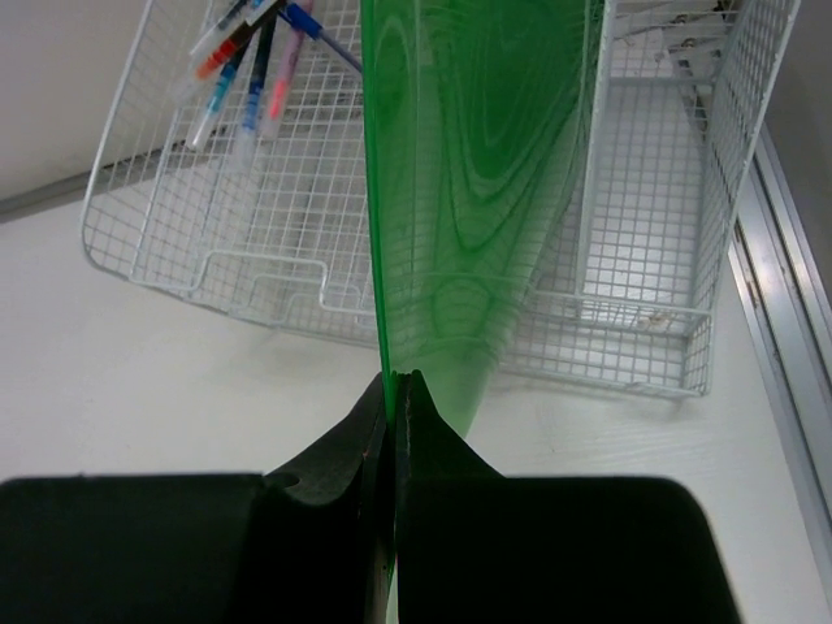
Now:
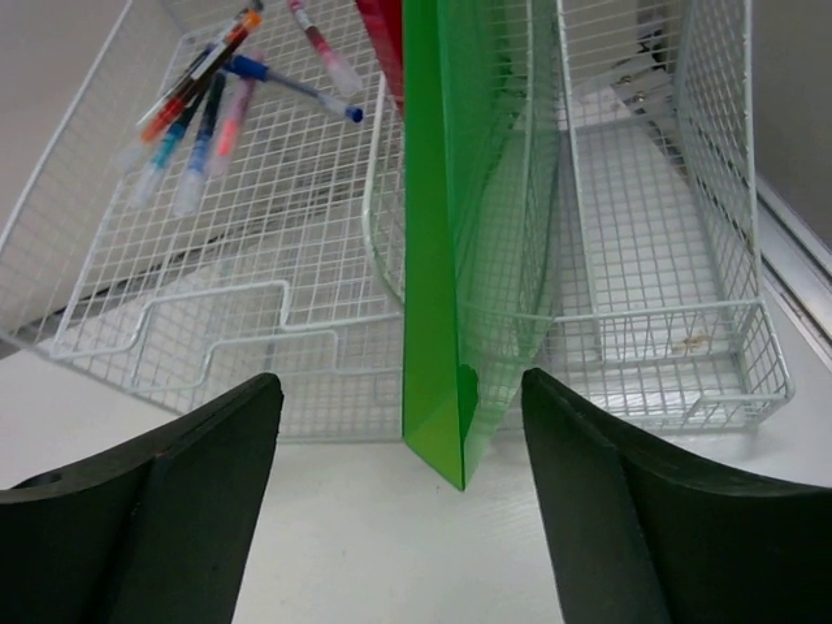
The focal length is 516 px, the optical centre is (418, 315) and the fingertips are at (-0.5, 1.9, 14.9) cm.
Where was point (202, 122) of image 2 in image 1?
[253, 72]
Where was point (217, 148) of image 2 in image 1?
[269, 110]
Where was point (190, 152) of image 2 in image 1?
[242, 102]
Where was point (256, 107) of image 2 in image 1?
[306, 60]
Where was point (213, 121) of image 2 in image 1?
[264, 73]
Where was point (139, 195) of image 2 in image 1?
[197, 139]
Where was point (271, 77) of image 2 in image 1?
[322, 37]
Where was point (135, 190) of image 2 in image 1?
[193, 131]
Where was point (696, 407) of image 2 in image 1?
[635, 385]
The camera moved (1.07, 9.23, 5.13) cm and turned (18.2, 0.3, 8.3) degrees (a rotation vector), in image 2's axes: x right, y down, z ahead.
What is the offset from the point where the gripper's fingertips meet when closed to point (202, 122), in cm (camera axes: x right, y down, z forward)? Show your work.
Same point in image 1: (253, 72)
Lens distortion: small
Corrected for the turn = (253, 72) rotated by (-18.2, -0.3, -8.3) degrees = (244, 274)
Disparity in y = 274 - 122 = 152 px
Pixels from centre = 274 - 315 = -41 px
Depth = (focal length × move down - pixels from centre × move ahead) / disparity = (516 × 9.23 - (-41) × 5.13) / 152 = (4762.68 - (-210.33)) / 152 = 4973.01 / 152 = 32.7 cm
Right of the camera ≈ -13.9 cm
Down from the camera ≈ -12.4 cm
From the fingertips = (right, down, depth) - fingertips = (-13.9, -12.4, 32.7) - (-0.5, 1.9, 14.9) = (-13.4, -14.3, 17.8) cm
Between the fingers? no
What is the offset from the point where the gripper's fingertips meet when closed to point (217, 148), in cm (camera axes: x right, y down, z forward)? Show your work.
Same point in image 1: (269, 110)
Lens distortion: small
Corrected for the turn = (269, 110) rotated by (-18.2, -0.3, -8.3) degrees = (261, 305)
Disparity in y = 305 - 148 = 157 px
Pixels from centre = 305 - 315 = -10 px
Depth = (focal length × move down - pixels from centre × move ahead) / disparity = (516 × 9.23 - (-10) × 5.13) / 157 = (4762.68 - (-51.3)) / 157 = 4813.98 / 157 = 30.7 cm
Right of the camera = (x - centre x) × depth / focal length = (217 - 418) × 30.7 / 516 = -12.0 cm
Down from the camera = (y - centre y) × depth / focal length = (148 - 315) × 30.7 / 516 = -9.9 cm
From the fingertips = (right, down, depth) - fingertips = (-12.0, -9.9, 30.7) - (-0.5, 1.9, 14.9) = (-11.5, -11.8, 15.8) cm
Between the fingers? no
